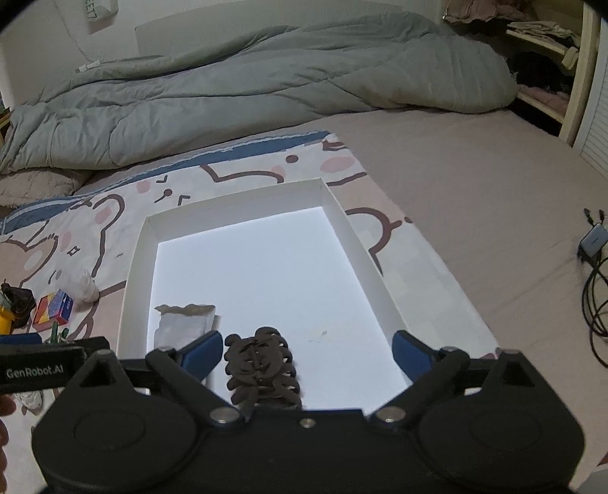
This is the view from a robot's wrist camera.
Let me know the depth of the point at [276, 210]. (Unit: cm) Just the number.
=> 42.0
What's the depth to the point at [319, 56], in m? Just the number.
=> 0.661
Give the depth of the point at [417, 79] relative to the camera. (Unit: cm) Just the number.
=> 68.8
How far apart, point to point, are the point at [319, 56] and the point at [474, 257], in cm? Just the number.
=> 69.7
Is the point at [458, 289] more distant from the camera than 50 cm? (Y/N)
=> N
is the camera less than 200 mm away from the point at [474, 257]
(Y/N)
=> N
